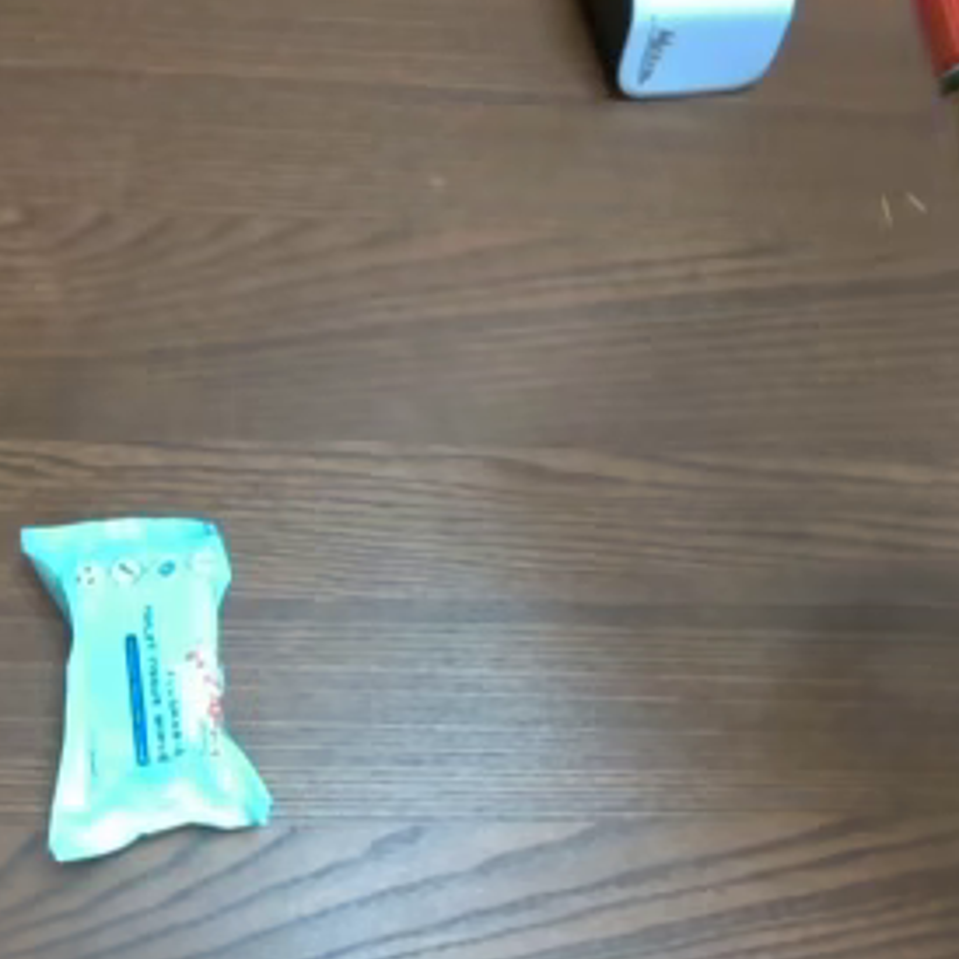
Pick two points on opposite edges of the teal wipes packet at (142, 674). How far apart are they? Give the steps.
True size: about 12.0 cm
Edges: (125, 518), (161, 831)
Size in the image = sqrt((161 - 125)^2 + (831 - 518)^2) = 315 px
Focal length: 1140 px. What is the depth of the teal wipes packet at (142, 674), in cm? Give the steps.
Distance = focal length * true size / size in the image = 1140 * 12.0 / 315 = 43.4 cm
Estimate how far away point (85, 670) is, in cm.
41.0
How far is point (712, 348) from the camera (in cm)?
54.2
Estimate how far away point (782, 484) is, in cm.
51.7
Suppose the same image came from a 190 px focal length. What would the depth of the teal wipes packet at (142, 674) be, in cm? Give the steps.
Distance = focal length * true size / size in the image = 190 * 12.0 / 315 = 7.2 cm
